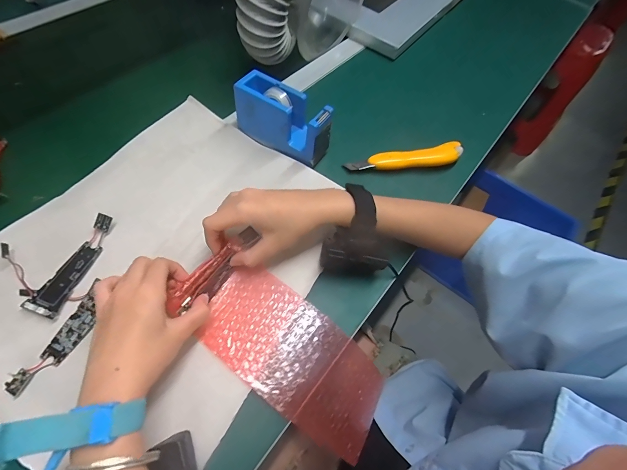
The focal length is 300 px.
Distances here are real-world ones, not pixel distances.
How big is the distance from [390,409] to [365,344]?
0.12m

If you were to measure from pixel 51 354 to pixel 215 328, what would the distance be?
0.15 meters

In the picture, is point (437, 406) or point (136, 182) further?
point (437, 406)

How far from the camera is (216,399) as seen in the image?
11.19 inches

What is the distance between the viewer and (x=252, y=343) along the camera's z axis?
302mm

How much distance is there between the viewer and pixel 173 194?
39.2cm

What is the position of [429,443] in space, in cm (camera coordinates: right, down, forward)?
(14.6, 26.2, 38.0)

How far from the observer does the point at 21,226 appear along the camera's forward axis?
32.6 centimetres

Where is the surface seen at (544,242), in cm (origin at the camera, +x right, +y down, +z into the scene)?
(21.9, 0.8, 28.7)

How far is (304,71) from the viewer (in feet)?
2.16

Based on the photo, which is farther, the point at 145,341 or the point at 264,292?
the point at 264,292

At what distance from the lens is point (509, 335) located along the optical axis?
11.28 inches

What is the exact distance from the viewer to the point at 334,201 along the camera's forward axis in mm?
315

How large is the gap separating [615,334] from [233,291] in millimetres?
323

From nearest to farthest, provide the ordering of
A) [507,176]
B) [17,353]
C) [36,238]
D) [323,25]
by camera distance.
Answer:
[17,353] < [36,238] < [323,25] < [507,176]

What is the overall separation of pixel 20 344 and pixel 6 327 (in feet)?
0.08

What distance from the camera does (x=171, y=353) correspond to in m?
0.25

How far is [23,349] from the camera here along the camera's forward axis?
29.1cm

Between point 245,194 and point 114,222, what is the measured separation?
17.7 centimetres

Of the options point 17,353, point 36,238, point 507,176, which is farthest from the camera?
point 507,176

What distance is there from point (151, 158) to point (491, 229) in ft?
1.40

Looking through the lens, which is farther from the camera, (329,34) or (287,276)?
(329,34)

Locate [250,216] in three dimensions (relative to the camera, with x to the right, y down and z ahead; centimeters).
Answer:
(-6.1, -1.8, 29.1)
